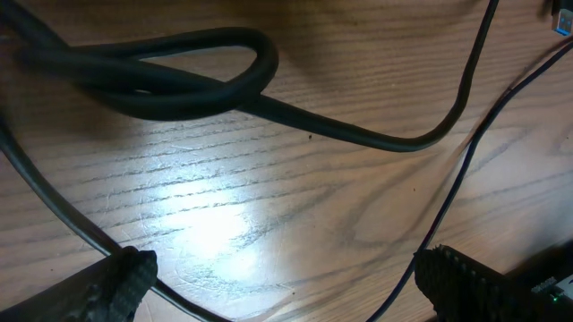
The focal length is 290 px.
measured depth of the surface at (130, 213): 0.138 m
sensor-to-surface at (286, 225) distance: 0.179 m
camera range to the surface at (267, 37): 0.130 m
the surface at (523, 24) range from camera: 0.196 m
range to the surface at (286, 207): 0.173 m
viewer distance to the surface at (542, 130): 0.255 m
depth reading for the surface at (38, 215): 0.123 m
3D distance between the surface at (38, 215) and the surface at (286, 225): 0.120 m
